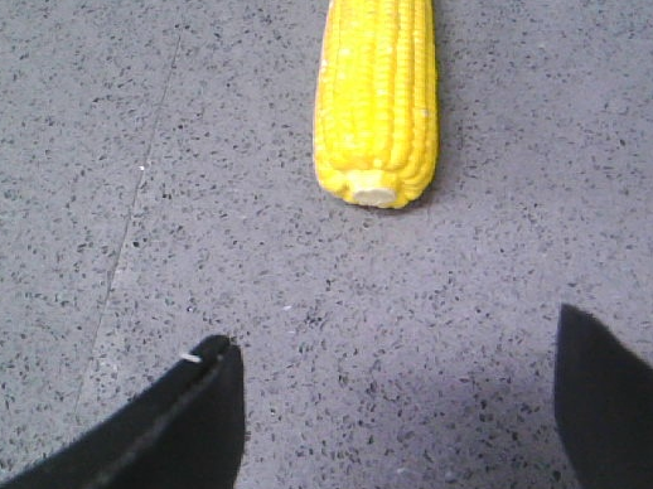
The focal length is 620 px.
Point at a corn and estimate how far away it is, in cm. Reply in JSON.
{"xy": [376, 126], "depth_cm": 23.9}
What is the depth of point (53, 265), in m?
0.26
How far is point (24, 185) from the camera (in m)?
0.28
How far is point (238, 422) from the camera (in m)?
0.11
